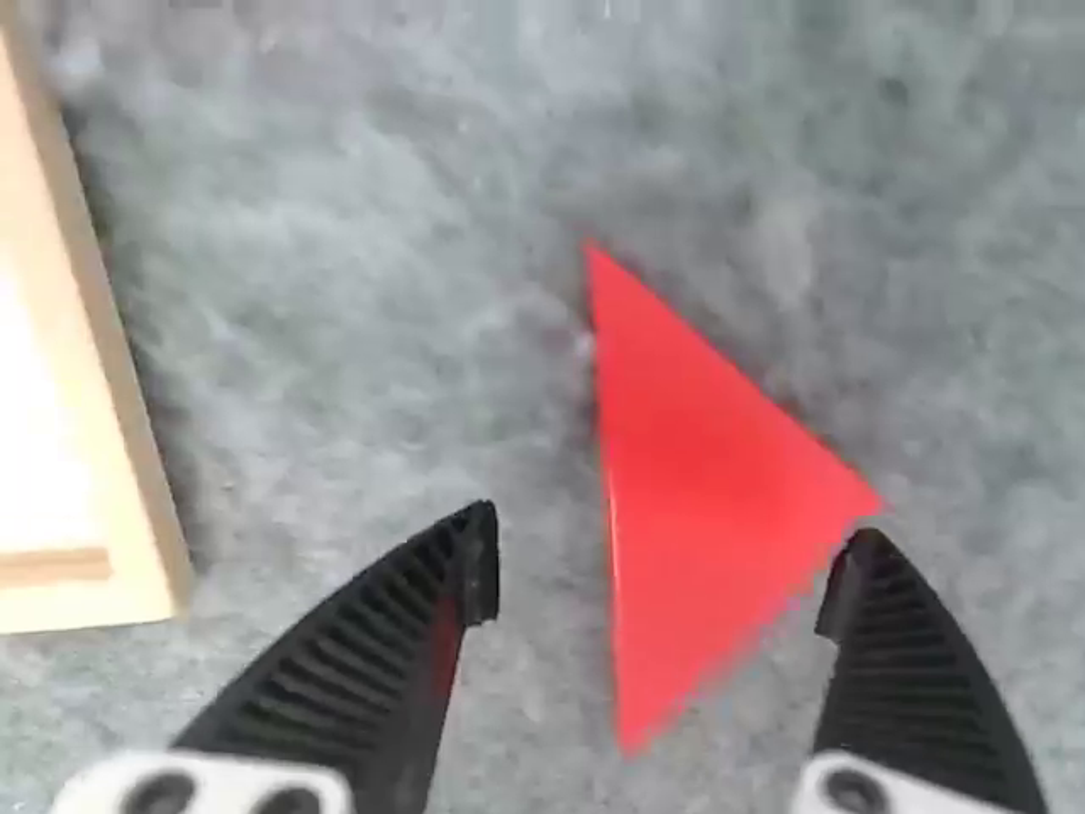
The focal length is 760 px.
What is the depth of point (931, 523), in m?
0.146
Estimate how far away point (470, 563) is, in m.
0.116
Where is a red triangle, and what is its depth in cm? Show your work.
Location: (733, 504)
Edges: (607, 497), (861, 481)
Size in pixels = √((861 − 607)² + (497 − 481)²) = 255 px
True size ≈ 4.7 cm
Depth = focal length × true size / size in pixels = 760 × 4.7 / 255 = 14.0 cm
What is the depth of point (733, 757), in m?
0.163
